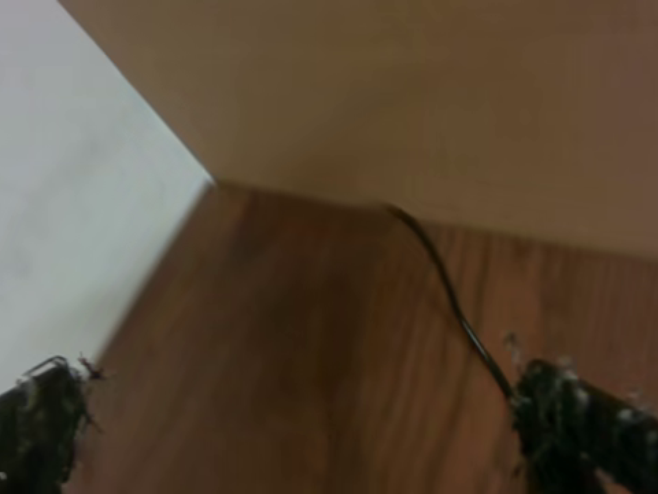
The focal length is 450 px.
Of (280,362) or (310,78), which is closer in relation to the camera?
(310,78)

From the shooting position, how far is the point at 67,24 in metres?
0.32

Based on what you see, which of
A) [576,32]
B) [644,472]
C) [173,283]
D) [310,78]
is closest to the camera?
[644,472]

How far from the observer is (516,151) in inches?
10.41

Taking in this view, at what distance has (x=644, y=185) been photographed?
25.1 centimetres

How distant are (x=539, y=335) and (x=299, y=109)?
8.59 inches

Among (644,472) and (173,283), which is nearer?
(644,472)

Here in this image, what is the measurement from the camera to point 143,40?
307 mm

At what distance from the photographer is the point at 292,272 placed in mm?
384

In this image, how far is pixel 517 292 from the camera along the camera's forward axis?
0.32 meters

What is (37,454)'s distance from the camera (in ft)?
0.26

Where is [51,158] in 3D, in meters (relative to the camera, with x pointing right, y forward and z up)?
(-0.215, 0.323, 0.068)

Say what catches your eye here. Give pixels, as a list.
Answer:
- thin black cable (451, 295)

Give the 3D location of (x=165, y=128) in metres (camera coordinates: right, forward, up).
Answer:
(-0.157, 0.411, 0.113)

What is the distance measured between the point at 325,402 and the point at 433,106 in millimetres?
208

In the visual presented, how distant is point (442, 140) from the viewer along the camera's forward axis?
280mm

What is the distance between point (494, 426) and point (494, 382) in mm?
27
